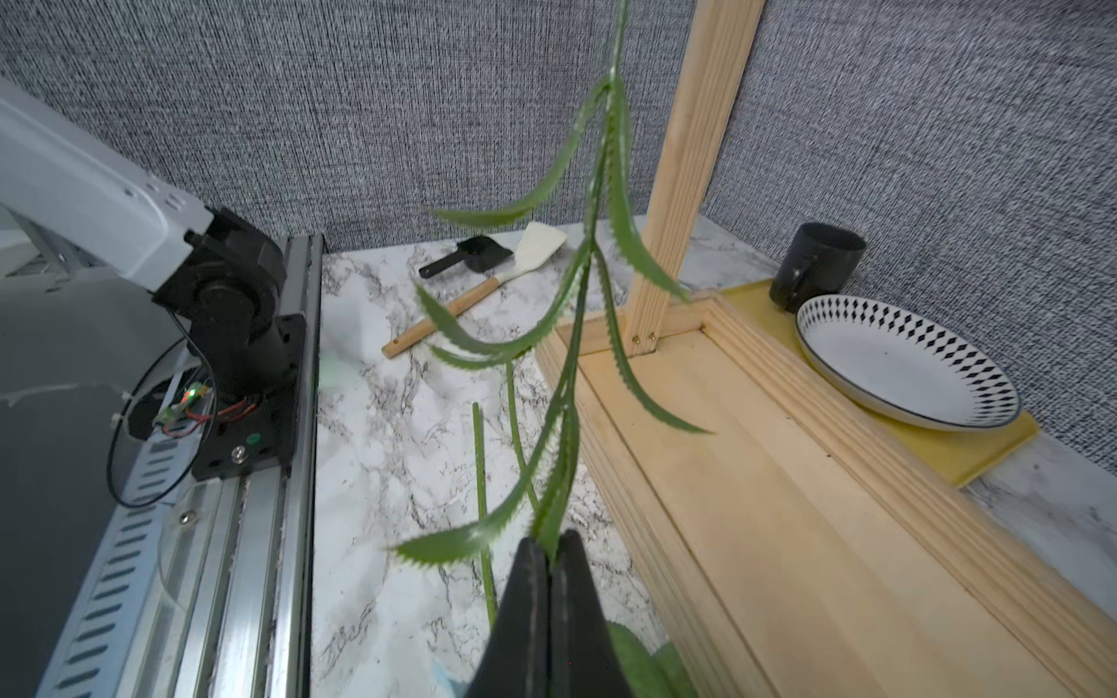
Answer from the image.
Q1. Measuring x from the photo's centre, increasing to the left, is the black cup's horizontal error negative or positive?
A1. Negative.

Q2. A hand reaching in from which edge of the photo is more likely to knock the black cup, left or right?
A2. Right.

